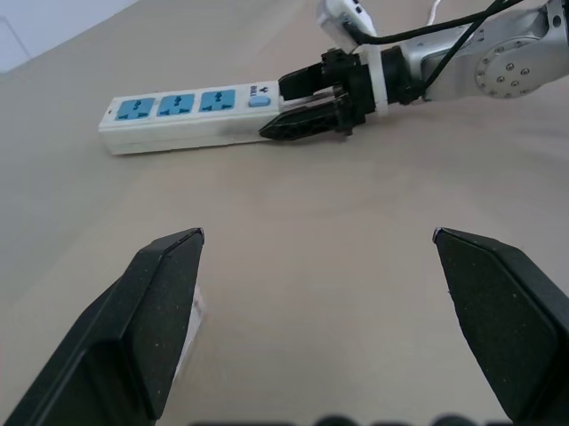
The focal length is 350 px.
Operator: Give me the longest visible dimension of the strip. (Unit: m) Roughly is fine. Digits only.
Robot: 0.18
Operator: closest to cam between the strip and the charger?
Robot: charger
